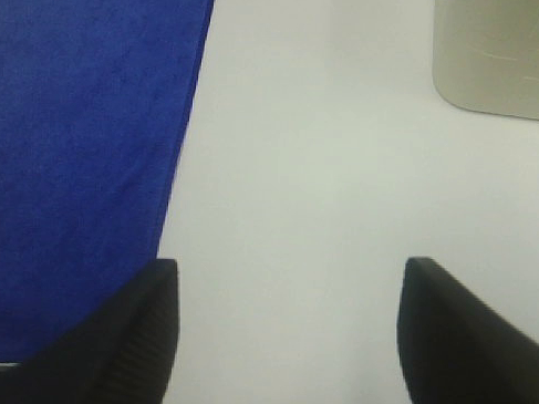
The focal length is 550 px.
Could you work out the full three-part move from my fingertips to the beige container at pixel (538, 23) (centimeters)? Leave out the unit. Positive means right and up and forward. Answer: [+15.4, +2.6, +23.5]
